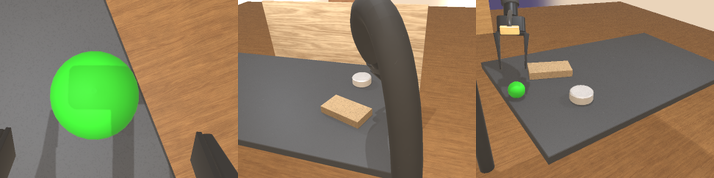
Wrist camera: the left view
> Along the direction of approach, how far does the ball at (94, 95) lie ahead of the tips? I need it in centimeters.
4.4 centimeters
